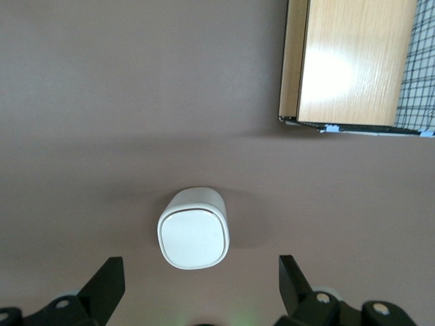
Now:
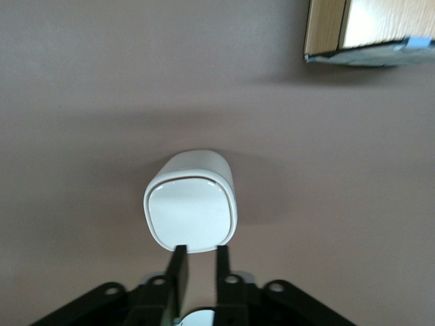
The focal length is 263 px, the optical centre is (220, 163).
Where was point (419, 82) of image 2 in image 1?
[365, 136]
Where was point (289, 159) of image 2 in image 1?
[271, 194]
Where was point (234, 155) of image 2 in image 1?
[227, 191]
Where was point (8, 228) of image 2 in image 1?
[35, 253]
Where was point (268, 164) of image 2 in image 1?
[254, 198]
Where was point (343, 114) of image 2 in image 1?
[311, 159]
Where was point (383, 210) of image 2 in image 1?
[348, 235]
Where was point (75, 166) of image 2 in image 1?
[98, 199]
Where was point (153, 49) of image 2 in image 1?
[165, 111]
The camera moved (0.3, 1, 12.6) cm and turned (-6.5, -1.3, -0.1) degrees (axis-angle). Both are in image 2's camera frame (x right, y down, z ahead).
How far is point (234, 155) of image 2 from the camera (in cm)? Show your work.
In image 1: (227, 191)
Lens distortion: small
With the camera's turn undone = (227, 191) rotated by (6.5, 1.3, 0.1) degrees = (233, 161)
Shift in y = 161 - 155 = 6 px, too small to triangulate
Estimated depth ≈ 48.3 cm
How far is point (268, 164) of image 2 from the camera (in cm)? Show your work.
In image 1: (254, 198)
Lens distortion: small
With the camera's turn undone = (254, 198) rotated by (6.5, 1.3, 0.1) degrees = (260, 168)
Shift in x = 260 - 268 = -8 px, too small to triangulate
Estimated depth ≈ 48.6 cm
